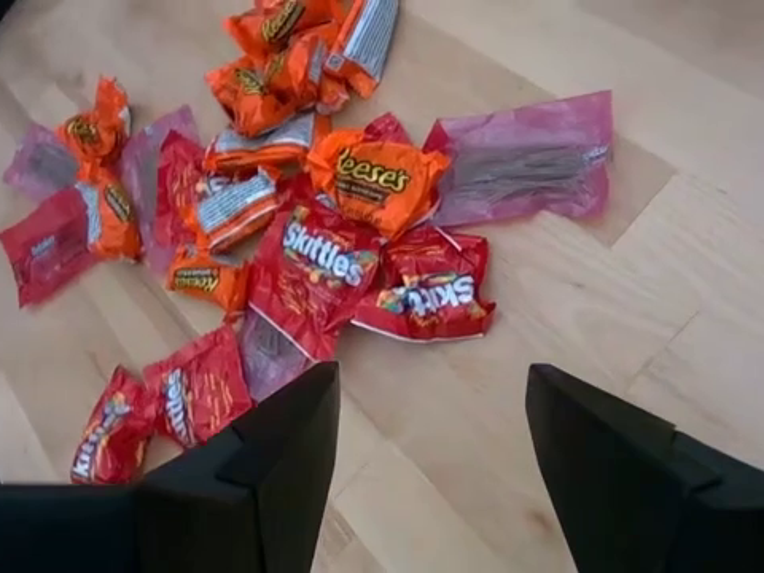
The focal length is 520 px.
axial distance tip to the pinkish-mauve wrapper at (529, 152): 6.7 inches
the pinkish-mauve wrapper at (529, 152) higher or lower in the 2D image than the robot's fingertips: Higher
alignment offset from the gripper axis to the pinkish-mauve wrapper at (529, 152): Right by 2.3 inches / up by 1.2 inches
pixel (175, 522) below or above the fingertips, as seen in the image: Below
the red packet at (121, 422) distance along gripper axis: 6.4 inches
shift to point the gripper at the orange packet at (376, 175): Left by 0.7 inches / up by 0.7 inches
